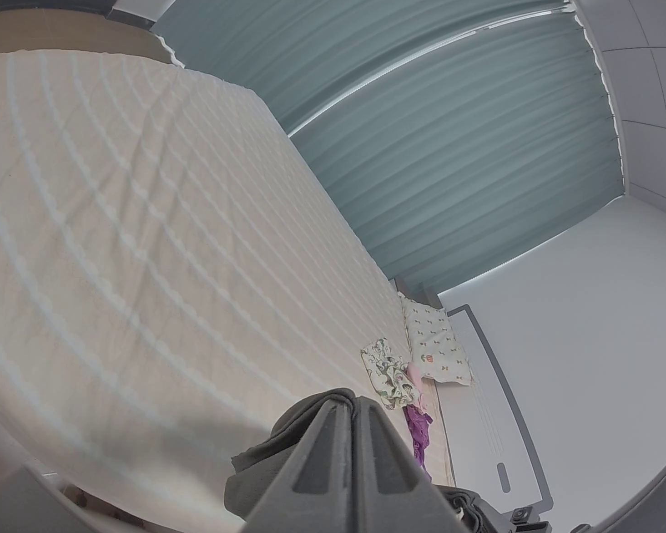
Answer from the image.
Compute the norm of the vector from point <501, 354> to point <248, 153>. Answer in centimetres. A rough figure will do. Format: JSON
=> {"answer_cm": 170}
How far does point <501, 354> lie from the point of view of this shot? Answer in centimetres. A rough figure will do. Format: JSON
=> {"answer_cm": 121}
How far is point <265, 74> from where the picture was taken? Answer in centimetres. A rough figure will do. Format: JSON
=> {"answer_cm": 134}
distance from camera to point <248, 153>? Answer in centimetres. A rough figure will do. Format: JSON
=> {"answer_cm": 74}
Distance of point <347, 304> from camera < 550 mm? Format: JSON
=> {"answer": false}
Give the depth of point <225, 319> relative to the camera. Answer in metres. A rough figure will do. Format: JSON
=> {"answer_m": 0.38}
